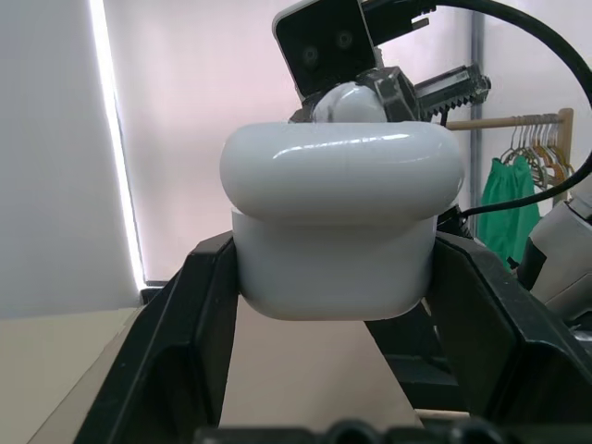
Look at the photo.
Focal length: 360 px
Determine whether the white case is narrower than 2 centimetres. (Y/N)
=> N
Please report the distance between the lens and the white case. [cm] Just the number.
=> 7.7
